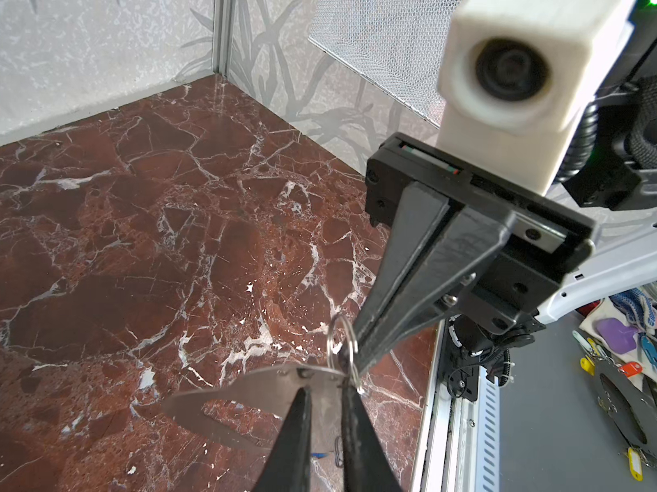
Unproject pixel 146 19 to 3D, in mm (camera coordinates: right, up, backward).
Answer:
(-344, 400, -519)

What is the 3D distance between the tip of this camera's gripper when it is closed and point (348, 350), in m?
0.020

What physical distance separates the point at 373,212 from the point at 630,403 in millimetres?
757

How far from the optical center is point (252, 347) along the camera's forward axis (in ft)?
1.213

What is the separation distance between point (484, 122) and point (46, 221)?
49.7 cm

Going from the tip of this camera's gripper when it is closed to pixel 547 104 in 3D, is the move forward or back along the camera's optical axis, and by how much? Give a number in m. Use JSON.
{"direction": "back", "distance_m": 0.024}

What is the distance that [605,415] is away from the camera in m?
0.540

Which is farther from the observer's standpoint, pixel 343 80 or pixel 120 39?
pixel 343 80

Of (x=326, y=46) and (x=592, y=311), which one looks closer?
(x=326, y=46)

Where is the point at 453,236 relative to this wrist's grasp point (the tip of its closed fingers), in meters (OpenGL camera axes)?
(0.052, 0.054, -0.018)

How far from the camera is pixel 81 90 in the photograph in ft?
1.586

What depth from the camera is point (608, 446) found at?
0.501 meters

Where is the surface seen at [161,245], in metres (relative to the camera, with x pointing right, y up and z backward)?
(-0.241, 0.000, -0.399)

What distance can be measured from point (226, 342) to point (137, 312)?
112 mm

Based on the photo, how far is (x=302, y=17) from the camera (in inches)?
23.48

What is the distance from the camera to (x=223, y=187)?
0.500 metres

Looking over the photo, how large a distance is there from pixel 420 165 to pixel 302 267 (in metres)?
0.356

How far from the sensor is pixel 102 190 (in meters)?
0.410

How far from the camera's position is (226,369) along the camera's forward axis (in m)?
0.344

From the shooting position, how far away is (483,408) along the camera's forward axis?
449 millimetres

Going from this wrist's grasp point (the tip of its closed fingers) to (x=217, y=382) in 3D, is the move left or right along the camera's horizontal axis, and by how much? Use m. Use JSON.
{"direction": "left", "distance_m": 0.133}

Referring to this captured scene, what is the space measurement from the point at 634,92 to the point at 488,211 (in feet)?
0.392

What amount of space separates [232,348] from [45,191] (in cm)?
33.0

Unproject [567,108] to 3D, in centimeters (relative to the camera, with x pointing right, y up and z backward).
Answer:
(5.8, 3.1, -6.8)

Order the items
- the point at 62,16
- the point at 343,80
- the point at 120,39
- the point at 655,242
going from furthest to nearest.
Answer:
the point at 343,80 → the point at 120,39 → the point at 62,16 → the point at 655,242

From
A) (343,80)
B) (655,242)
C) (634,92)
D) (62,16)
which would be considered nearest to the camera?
(634,92)

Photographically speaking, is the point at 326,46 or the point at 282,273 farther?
the point at 326,46
